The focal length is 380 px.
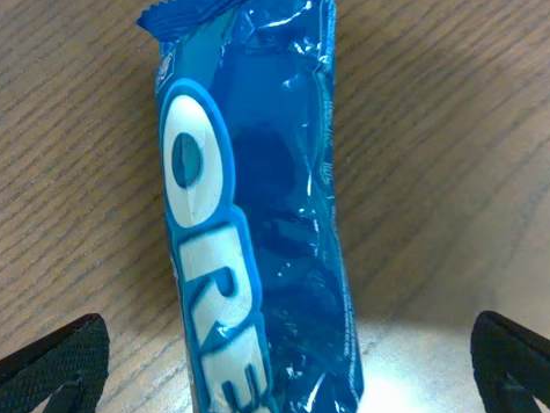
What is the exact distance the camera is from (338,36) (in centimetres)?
11.5

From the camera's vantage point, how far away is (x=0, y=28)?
0.409ft

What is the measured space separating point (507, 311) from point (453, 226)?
31mm

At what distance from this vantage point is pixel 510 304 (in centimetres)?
11.2

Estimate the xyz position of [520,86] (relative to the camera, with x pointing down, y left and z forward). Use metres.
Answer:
(-0.036, -0.074, 0.110)

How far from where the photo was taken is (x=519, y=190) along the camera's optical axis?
0.111 metres

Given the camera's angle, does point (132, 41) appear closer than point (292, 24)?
No

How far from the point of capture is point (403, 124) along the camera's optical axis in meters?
0.114

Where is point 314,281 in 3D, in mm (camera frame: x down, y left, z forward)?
(17, -9, 83)

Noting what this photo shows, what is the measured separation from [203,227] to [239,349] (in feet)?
0.087

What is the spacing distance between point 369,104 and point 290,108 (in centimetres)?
4.4

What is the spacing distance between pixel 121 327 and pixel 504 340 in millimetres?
110

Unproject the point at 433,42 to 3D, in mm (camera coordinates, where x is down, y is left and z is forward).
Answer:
(-50, -48, 112)

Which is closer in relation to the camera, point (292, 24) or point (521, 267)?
point (292, 24)

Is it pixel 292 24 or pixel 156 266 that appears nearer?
pixel 292 24

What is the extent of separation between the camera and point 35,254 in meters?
0.125

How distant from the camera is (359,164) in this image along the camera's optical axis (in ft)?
0.378

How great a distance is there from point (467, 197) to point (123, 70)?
0.115 metres

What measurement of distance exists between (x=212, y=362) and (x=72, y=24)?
114 millimetres

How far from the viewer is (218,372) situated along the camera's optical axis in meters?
0.079

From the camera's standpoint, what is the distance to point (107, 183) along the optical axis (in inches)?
4.83
